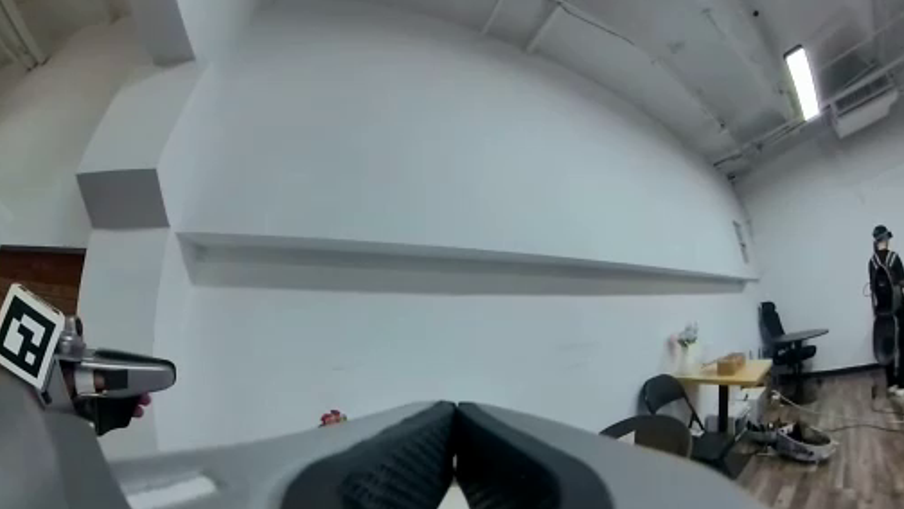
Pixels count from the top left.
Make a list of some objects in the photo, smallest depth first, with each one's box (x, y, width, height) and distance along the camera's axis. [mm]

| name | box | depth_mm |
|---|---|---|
| black office chair | [600, 415, 94, 44] | 985 |
| white flower vase | [678, 344, 23, 30] | 1523 |

